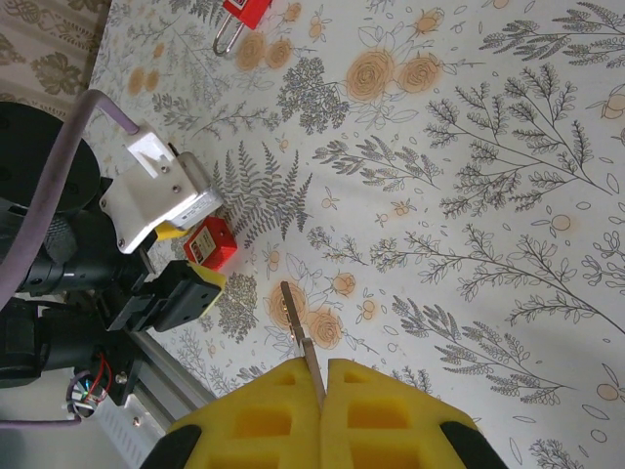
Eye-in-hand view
Along the camera's viewing axis, the point at (254, 110) is 366 mm out.
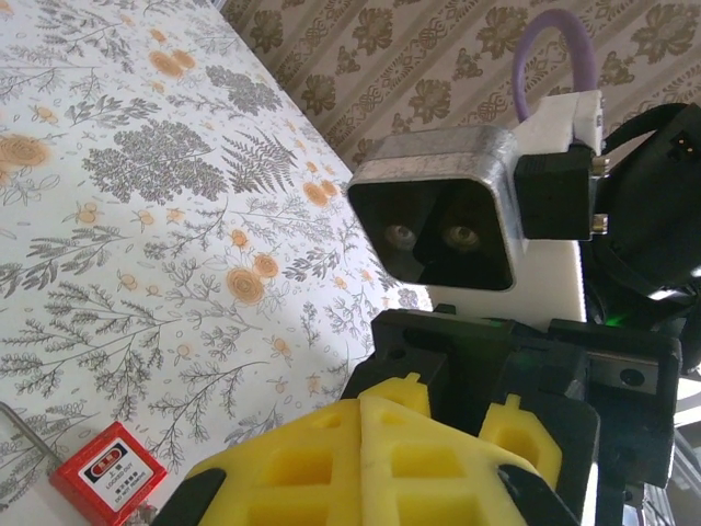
Along the camera's viewing axis, the point at (351, 246) is 576 mm out.
